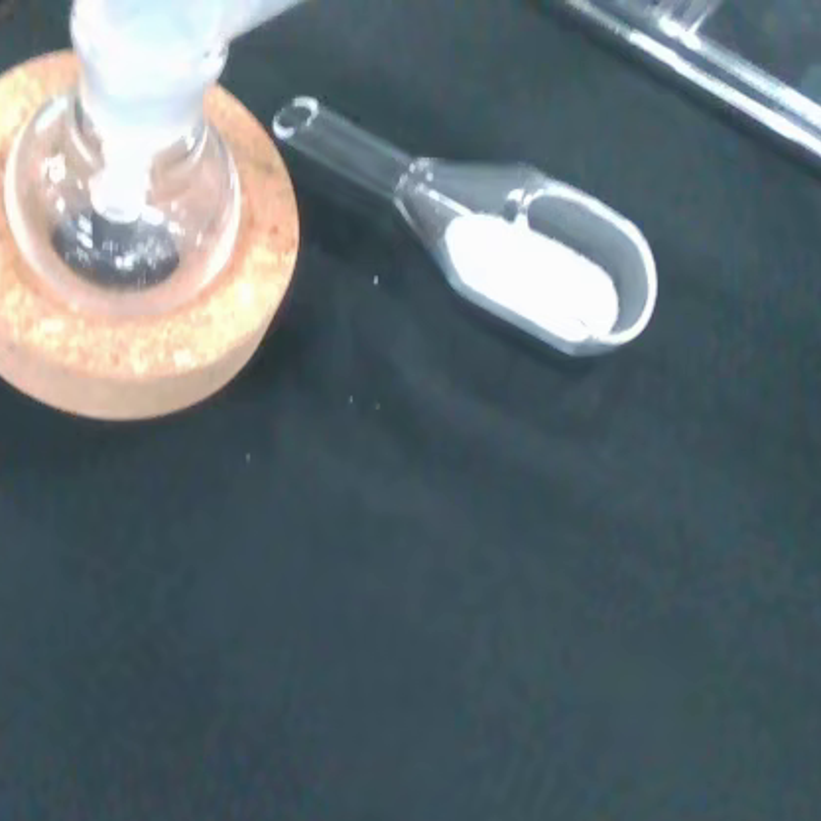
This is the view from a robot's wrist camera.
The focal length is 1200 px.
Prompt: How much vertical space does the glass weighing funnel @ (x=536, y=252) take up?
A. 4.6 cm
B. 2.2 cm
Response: B.

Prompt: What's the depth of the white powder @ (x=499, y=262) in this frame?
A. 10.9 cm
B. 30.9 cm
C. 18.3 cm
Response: B.

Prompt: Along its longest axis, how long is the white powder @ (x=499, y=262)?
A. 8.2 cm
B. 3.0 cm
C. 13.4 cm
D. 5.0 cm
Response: D.

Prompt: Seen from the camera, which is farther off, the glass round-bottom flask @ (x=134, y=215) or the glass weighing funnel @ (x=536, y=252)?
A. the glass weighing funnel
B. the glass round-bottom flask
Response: A.

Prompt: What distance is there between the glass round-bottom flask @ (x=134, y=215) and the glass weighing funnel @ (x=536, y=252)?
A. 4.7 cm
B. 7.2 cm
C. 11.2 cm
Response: C.

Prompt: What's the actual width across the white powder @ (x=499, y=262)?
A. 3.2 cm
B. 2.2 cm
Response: B.

